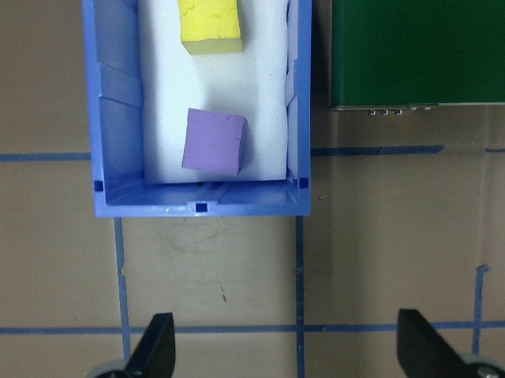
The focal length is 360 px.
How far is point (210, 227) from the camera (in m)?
0.488
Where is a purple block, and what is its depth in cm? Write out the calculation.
Position in the image: (215, 142)
Edges: (210, 172), (218, 111)
Span in the image = sqrt((218 - 210)^2 + (172 - 111)^2) = 62 px
Physical span: about 6.3 cm
Depth = focal length * physical span / span in the image = 360 * 6.3 / 62 = 36.6 cm
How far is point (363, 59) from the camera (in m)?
0.384
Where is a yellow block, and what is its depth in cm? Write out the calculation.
Position in the image: (210, 25)
Edges: (181, 27), (239, 24)
Span in the image = sqrt((239 - 181)^2 + (27 - 24)^2) = 58 px
Physical span: about 5.8 cm
Depth = focal length * physical span / span in the image = 360 * 5.8 / 58 = 36.0 cm
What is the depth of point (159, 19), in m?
0.419
